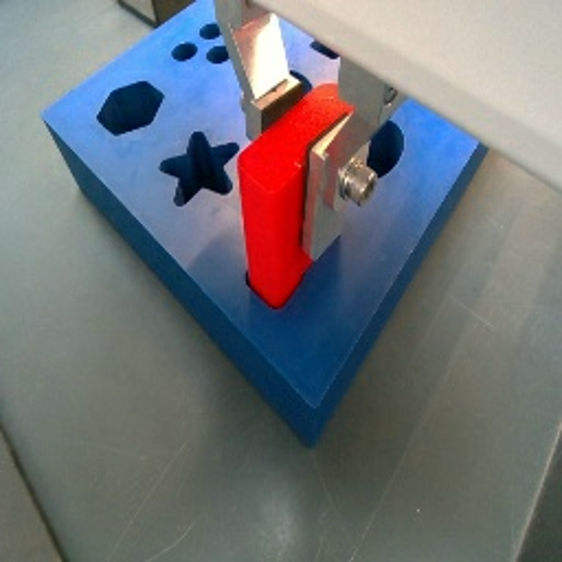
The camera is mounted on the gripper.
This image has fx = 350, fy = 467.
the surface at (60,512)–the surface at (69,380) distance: 53 millimetres
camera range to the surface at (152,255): 200 millimetres
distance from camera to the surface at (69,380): 196 millimetres
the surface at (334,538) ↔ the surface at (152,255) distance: 147 millimetres
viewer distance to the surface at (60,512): 166 millimetres
